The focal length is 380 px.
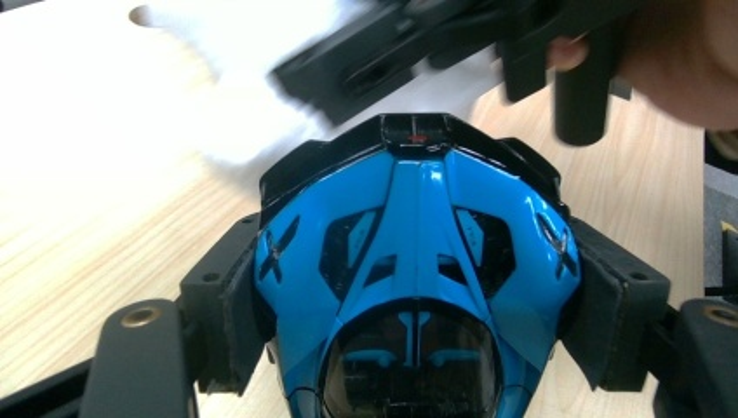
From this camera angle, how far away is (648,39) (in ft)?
0.456

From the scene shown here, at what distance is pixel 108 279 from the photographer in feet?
0.668

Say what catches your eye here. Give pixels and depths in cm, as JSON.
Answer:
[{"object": "shell", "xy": [416, 262], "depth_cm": 6.3}]

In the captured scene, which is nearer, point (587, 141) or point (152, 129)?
point (587, 141)

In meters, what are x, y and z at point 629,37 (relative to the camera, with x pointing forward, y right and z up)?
(0.146, 0.101, 0.067)

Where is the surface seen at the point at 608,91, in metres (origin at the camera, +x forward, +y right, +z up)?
(0.163, 0.104, 0.051)

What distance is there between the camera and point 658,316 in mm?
64

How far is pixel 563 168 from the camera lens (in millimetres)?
313

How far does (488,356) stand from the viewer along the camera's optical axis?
0.219 ft

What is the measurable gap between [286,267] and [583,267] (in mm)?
55

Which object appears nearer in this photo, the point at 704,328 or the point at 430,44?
the point at 704,328

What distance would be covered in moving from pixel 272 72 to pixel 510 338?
9.0 centimetres

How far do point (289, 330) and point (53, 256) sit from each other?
0.210 metres

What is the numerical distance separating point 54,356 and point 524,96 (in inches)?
9.34

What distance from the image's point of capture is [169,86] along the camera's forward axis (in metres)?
0.306

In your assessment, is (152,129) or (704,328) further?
(152,129)

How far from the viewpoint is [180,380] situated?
0.166 ft

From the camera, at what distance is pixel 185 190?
0.247 metres
